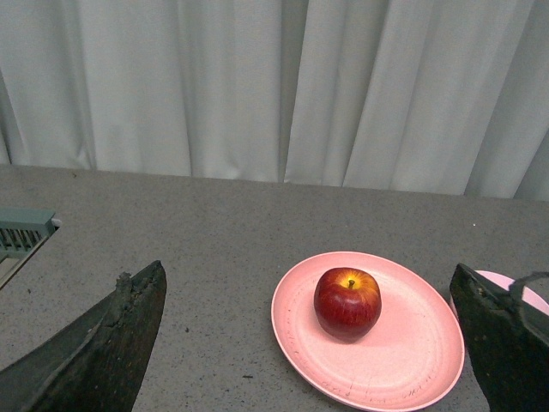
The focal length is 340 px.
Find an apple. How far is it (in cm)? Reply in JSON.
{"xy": [347, 296], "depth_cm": 37.6}
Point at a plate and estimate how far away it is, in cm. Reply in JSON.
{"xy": [405, 365], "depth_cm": 38.5}
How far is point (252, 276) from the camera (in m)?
0.497
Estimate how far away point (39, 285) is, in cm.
45.9
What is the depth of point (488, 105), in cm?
63.9
